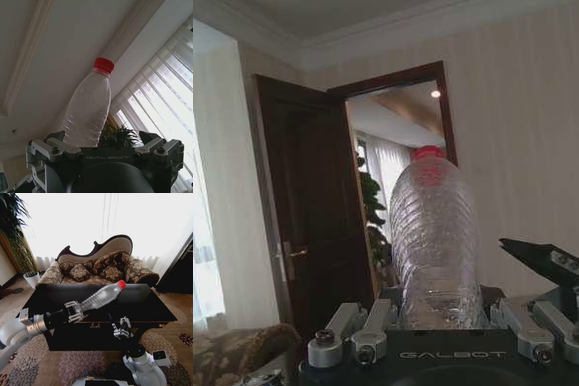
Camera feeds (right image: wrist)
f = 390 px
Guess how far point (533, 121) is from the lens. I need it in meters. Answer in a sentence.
Point (533, 121) lies at roughly 2.430 m from the camera.
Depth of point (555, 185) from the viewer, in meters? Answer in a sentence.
Point (555, 185) appears at a camera distance of 2.388 m.
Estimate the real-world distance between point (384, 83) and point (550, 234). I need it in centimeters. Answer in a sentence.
The Euclidean distance from point (384, 83) to point (550, 234) measures 156.7 cm.
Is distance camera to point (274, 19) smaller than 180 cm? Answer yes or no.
No.
